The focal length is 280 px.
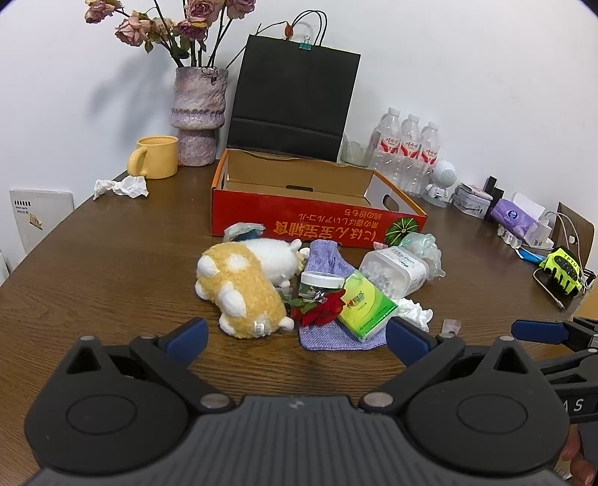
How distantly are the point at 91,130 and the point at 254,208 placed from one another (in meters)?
0.703

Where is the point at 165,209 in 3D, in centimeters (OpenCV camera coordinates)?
(-21.9, -6.8, 42.2)

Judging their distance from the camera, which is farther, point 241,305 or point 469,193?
point 469,193

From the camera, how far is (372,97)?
2.123ft

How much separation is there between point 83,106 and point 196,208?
0.622m

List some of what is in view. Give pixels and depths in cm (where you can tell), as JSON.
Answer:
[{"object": "clear plastic tub", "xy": [395, 272]}, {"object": "purple cloth pouch", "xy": [329, 332], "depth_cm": 26.7}, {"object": "yellow-and-white plush toy", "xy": [243, 288], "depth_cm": 23.1}, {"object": "green tissue pack", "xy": [364, 305], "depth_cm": 26.9}, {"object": "yellow mug", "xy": [155, 157], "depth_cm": 49.6}, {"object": "black paper bag", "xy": [292, 100], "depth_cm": 55.2}]

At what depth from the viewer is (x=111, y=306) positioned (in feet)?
0.782

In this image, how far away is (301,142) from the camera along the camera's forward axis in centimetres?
60.2

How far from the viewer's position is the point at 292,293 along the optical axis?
28.2 centimetres

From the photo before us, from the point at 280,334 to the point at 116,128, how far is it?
772 mm

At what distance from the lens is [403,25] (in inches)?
20.66

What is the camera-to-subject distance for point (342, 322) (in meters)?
0.280

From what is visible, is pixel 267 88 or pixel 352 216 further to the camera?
pixel 267 88

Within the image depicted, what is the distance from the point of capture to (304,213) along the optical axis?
0.377m

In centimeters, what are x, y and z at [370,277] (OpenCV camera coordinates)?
(8.6, 3.1, 31.9)

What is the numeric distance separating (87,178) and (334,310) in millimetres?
899

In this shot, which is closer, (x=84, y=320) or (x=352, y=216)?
(x=84, y=320)

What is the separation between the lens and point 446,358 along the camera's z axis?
0.248 ft
